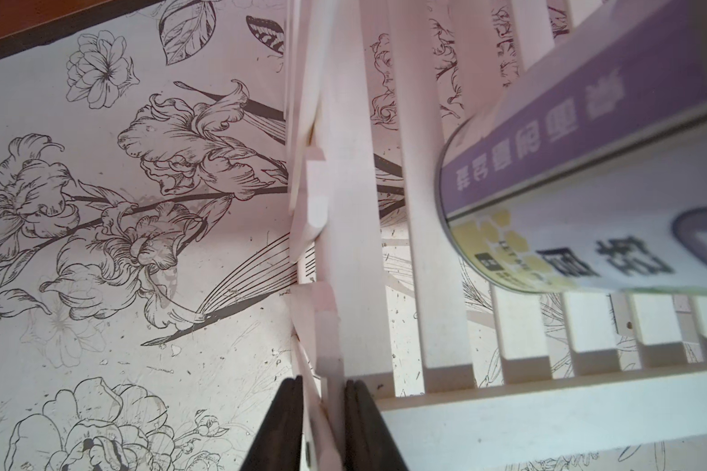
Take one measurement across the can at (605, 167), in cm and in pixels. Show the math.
Real size: about 6.0 cm
Opposite edges: (605, 4), (605, 291)
Apparent size = 291 - 4 = 287 px
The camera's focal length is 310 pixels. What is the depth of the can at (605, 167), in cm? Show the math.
Distance = focal length * real size / apparent size = 310 * 6.0 / 287 = 6.5 cm
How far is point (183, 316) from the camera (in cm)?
22.5
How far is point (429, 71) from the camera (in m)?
0.127
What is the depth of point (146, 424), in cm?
21.1
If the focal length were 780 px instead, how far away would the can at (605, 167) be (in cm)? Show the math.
Distance = focal length * real size / apparent size = 780 * 6.0 / 287 = 16.3 cm
